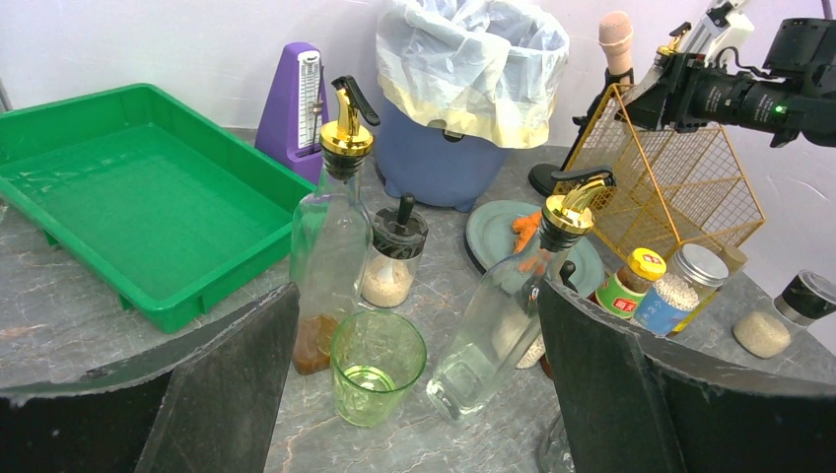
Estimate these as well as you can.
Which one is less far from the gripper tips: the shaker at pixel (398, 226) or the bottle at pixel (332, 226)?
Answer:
the bottle
